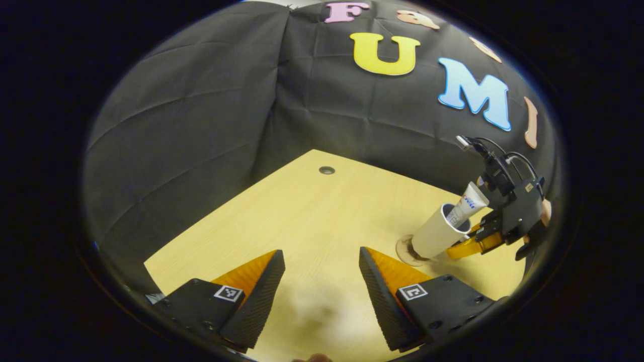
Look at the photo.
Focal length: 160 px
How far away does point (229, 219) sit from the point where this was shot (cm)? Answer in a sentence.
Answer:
I'd estimate 34.1 centimetres.
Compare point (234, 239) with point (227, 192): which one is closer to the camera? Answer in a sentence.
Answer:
Point (234, 239) is closer.
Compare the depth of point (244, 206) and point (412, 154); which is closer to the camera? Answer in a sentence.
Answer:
Point (244, 206) is closer.
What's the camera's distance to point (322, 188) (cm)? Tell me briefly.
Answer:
Approximately 49.4 centimetres.
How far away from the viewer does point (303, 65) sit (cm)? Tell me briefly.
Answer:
Close to 68.7 centimetres.
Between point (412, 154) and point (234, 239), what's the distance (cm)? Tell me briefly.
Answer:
77.0 centimetres
